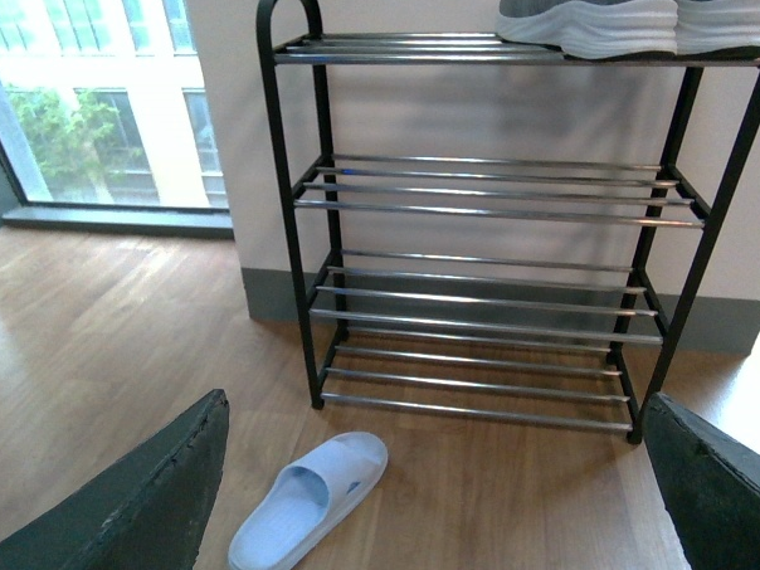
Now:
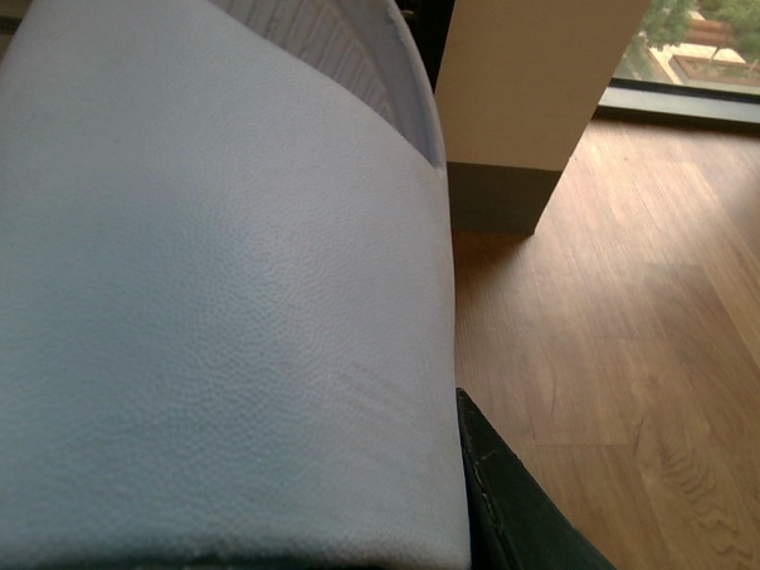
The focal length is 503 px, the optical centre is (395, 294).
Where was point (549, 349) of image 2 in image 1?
hidden
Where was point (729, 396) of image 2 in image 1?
out of view
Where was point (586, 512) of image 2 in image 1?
out of view
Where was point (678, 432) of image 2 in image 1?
out of view
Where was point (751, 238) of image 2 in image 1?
out of view
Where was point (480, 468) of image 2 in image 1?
on the gripper
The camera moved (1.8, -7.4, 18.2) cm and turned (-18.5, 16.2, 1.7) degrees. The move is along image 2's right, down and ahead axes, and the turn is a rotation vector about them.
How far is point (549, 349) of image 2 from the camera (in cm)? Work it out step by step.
In image 1: hidden, so can't triangulate
Depth ≈ 64.8 cm
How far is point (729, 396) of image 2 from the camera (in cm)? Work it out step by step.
In image 1: out of view, so can't triangulate
Depth ≈ 64.2 cm
